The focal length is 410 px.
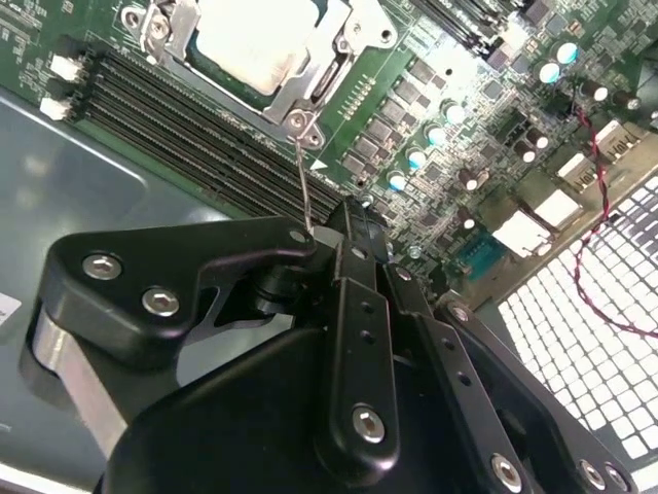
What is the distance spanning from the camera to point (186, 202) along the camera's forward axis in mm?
215

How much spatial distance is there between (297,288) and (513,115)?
5.59 inches

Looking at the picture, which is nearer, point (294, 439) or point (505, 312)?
point (294, 439)

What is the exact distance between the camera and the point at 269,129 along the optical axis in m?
0.195

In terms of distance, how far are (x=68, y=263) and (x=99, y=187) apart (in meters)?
0.161

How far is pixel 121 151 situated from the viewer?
0.674 feet

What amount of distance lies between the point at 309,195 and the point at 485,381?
136 millimetres

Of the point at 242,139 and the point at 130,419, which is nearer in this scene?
the point at 130,419

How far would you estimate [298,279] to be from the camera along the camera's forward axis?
11.0 centimetres

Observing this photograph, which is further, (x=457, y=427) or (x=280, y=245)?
(x=280, y=245)

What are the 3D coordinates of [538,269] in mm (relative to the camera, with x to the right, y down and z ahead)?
(100, 11, 192)

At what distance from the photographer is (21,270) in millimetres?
259

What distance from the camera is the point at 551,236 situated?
18.9cm

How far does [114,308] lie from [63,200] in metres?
0.184

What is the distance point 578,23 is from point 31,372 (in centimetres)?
21.8

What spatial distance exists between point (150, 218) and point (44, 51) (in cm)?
8.7

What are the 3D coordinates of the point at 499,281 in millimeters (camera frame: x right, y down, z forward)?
(88, 19, 209)

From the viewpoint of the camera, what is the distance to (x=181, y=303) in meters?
0.072

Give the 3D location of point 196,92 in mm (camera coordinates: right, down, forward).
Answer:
(-60, -71, 188)

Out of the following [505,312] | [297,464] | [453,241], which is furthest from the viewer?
[453,241]

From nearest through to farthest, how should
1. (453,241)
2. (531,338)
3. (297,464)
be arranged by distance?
(297,464) < (531,338) < (453,241)

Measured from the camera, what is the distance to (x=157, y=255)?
0.079 m

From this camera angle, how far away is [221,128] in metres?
0.197
